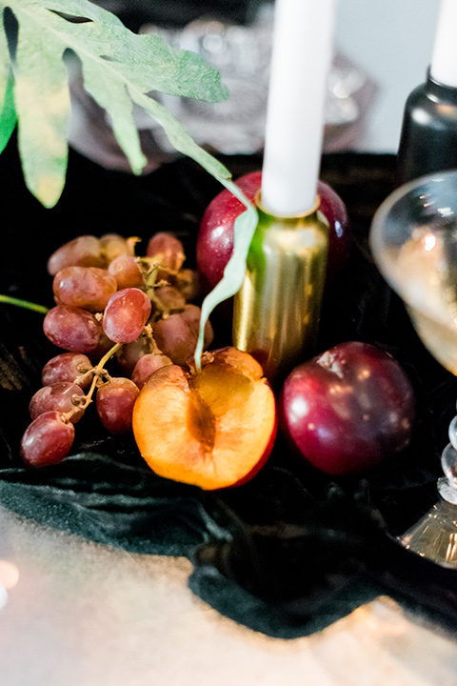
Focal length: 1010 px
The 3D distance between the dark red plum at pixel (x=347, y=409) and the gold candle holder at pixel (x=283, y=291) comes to 2.1 in.
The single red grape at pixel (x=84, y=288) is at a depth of 16.7 in.
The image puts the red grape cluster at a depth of 16.2 in.
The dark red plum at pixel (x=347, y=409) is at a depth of 15.5 in.
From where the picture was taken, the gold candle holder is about 15.7 in away.
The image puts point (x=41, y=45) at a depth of 15.6 in.
